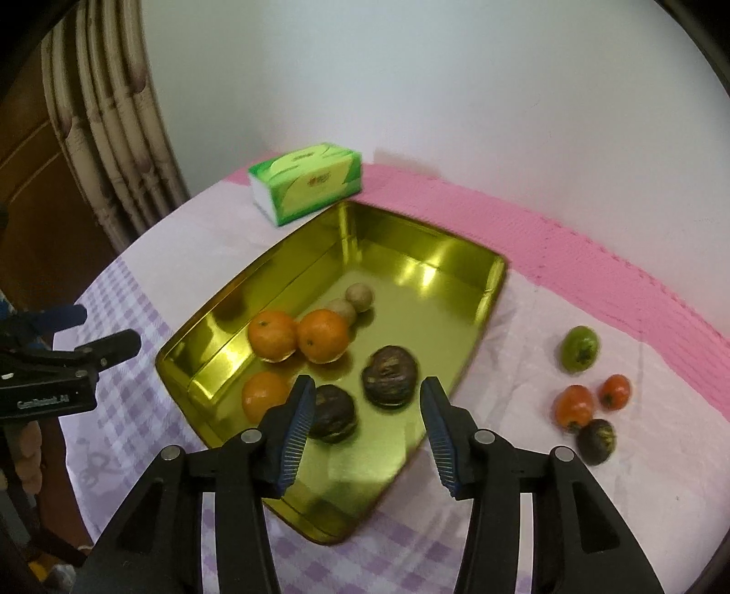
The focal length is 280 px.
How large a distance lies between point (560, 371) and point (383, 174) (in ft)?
1.232

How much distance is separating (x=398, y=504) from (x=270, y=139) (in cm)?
67.8

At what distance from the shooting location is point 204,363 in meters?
0.206

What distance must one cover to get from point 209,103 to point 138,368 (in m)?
0.734

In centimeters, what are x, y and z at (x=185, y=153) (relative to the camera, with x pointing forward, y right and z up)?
(77.5, -68.5, 58.3)

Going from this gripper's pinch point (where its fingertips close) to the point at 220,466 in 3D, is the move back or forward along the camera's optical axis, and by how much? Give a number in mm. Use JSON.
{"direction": "back", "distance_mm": 70}

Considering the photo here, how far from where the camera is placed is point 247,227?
0.340 m

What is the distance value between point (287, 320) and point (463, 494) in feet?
0.555

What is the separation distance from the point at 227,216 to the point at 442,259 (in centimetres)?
31.5

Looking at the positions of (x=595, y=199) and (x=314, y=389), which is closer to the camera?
(x=314, y=389)

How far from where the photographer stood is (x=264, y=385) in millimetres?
168

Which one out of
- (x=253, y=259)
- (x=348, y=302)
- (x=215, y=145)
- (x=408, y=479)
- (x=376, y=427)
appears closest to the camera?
(x=408, y=479)

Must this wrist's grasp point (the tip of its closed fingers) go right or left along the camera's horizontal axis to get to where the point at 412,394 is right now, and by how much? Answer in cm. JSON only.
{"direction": "right", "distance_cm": 2.9}

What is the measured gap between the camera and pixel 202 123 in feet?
1.980

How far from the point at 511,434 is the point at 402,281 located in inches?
6.44

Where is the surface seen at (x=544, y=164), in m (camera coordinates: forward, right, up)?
(0.281, 0.235, 0.191)

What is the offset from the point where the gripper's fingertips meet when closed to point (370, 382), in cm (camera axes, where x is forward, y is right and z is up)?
(4.9, 0.1, -1.1)

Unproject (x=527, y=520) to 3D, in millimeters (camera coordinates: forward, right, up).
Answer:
(123, 106, -139)

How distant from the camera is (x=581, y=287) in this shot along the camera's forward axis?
24.8cm

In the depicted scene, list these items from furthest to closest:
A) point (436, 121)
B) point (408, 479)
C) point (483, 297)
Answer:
point (436, 121) > point (483, 297) > point (408, 479)

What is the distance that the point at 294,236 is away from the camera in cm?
23.9

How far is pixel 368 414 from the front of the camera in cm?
18.6

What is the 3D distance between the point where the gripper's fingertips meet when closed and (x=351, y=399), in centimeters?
4.4

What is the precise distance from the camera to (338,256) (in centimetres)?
28.6

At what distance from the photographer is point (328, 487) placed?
15.3cm

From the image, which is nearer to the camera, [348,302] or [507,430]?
[507,430]

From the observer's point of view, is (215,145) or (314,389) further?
(215,145)
